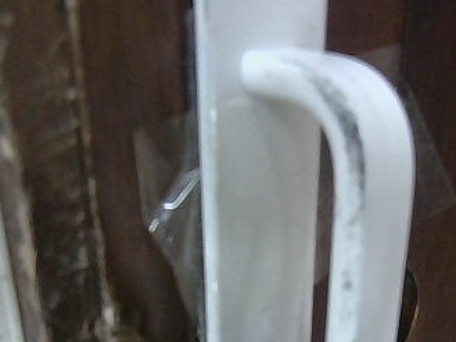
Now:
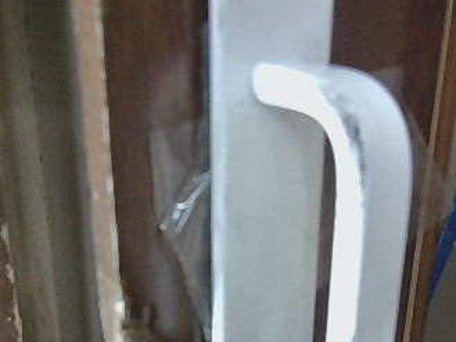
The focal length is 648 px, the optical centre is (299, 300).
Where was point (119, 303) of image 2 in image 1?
moved
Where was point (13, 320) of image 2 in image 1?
out of view
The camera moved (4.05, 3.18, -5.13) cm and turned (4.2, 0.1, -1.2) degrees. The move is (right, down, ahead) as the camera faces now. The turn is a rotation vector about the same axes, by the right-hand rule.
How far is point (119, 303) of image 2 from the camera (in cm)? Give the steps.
Match in image 1: it moved, so can't triangulate
Depth ≈ 12.5 cm
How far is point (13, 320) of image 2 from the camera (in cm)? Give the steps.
Match in image 1: out of view, so can't triangulate
Depth ≈ 18.4 cm
